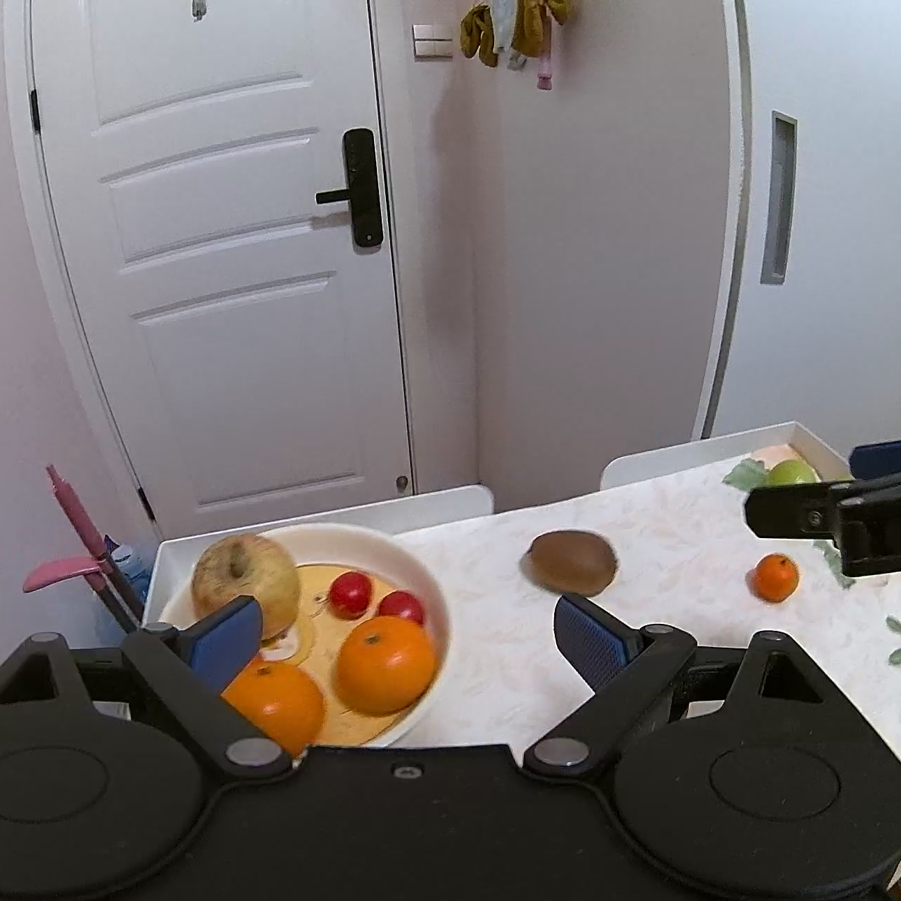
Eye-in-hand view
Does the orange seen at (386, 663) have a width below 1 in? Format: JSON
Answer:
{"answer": false}
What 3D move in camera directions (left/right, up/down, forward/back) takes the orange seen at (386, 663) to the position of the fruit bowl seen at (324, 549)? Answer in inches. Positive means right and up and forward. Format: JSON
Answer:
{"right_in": -2.1, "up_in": 1.9, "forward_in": 4.7}
